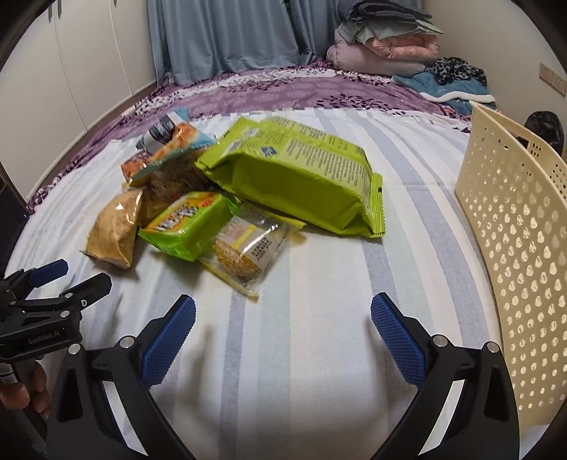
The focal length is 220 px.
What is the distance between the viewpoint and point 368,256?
0.151 metres

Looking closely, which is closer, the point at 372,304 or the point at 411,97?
the point at 372,304

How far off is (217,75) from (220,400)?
1.564m

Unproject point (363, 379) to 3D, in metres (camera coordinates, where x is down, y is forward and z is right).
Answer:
(0.084, 0.097, 0.045)

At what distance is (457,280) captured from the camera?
0.125 m

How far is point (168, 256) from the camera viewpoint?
0.558 ft

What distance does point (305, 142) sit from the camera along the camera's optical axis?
159 millimetres

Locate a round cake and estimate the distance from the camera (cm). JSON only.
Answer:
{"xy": [247, 247], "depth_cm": 14.0}

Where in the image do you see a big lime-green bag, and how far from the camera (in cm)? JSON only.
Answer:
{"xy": [301, 176], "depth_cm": 14.7}

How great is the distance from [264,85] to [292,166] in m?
0.895

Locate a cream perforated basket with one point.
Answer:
(513,255)

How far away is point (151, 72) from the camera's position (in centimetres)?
93.2

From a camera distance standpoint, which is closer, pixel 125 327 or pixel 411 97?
pixel 125 327

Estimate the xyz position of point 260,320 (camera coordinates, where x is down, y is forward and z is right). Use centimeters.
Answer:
(5.5, 12.9, -1.4)

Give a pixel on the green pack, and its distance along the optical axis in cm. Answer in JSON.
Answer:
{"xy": [187, 222], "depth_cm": 14.8}

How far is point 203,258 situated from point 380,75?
134.4 cm

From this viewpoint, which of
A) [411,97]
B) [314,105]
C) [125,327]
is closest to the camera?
[125,327]

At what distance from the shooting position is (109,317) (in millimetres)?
133

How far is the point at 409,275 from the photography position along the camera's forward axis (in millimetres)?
136

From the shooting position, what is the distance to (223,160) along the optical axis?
15.2 centimetres

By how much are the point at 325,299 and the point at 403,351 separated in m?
0.069
